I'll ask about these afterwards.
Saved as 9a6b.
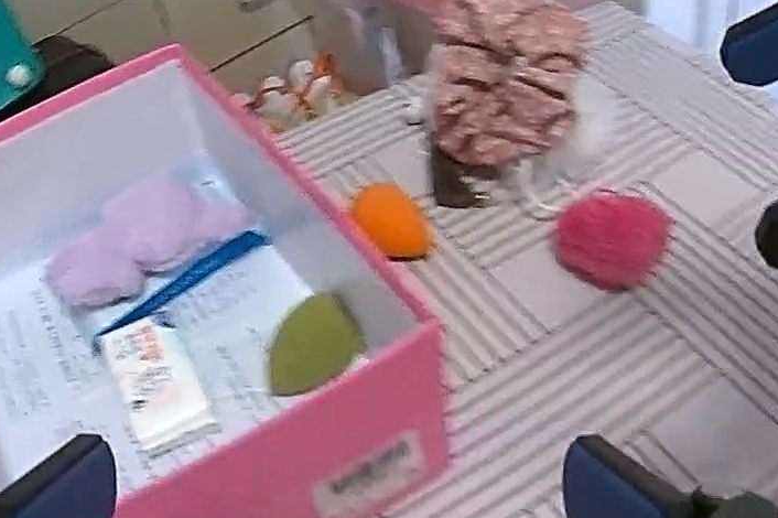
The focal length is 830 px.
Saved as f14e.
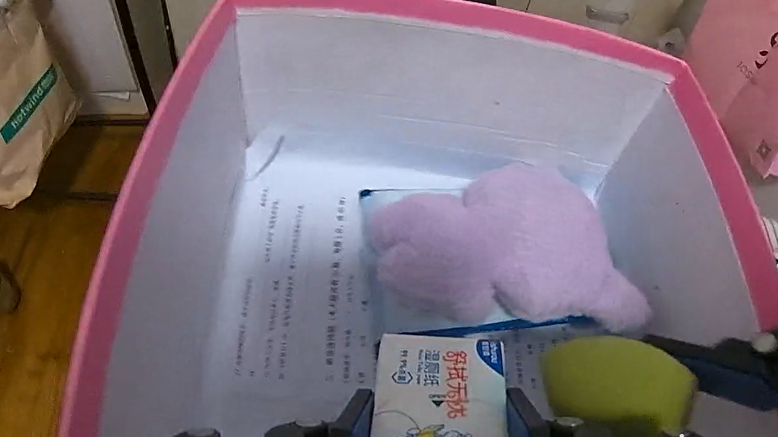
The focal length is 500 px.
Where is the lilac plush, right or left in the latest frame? Right
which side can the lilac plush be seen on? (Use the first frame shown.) Left
